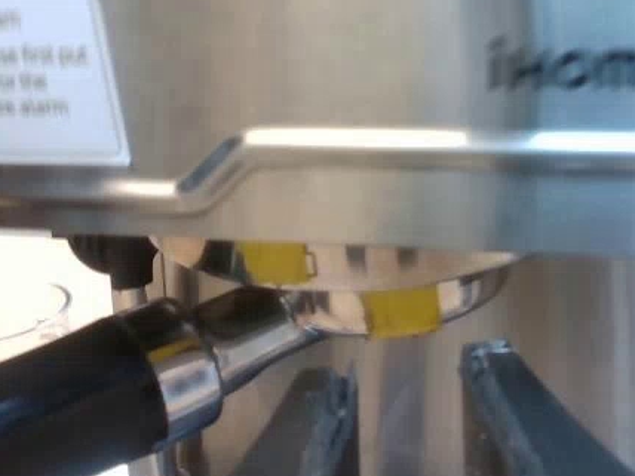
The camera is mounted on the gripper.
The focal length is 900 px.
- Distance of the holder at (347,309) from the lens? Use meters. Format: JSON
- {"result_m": 0.170}
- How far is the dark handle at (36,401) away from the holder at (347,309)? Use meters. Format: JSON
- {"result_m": 0.056}
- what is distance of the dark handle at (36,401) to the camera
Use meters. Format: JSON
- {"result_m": 0.160}
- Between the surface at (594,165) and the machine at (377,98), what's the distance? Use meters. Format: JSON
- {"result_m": 0.028}
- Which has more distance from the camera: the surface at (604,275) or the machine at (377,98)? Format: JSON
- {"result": "surface at (604,275)"}
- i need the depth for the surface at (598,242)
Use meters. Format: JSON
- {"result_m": 0.114}
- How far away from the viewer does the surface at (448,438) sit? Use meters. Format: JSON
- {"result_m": 0.266}
